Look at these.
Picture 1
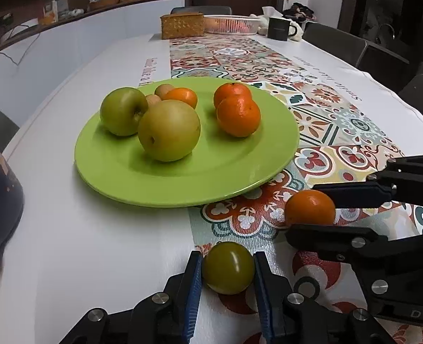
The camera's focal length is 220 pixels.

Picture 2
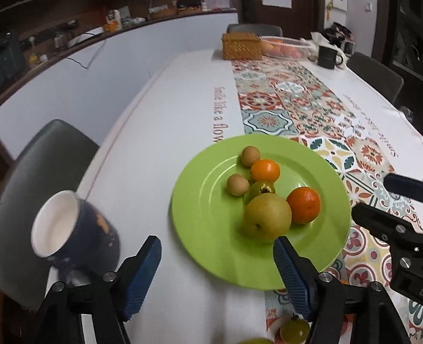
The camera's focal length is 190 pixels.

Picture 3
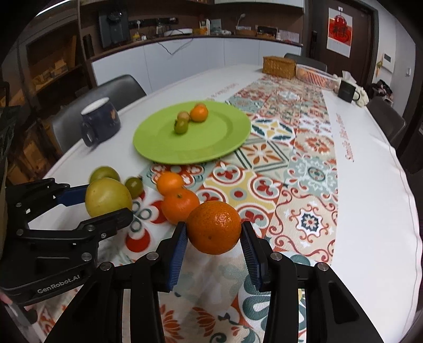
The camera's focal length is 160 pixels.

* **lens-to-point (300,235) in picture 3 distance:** 16 cm
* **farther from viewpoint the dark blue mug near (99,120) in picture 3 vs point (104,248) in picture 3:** the dark blue mug near (99,120) in picture 3
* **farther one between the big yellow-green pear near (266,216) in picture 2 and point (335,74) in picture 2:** point (335,74) in picture 2
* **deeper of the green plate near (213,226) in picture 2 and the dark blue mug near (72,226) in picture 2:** the green plate
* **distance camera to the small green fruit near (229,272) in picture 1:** 10 cm
